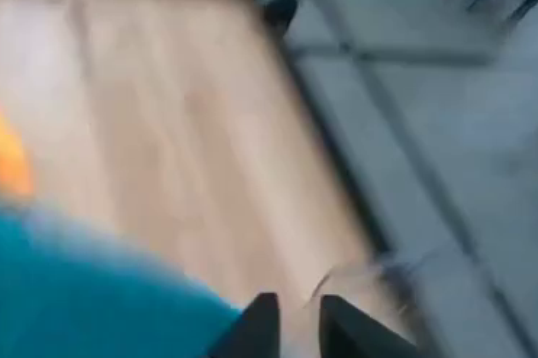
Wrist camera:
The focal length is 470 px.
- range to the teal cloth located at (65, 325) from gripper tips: 2.4 inches.
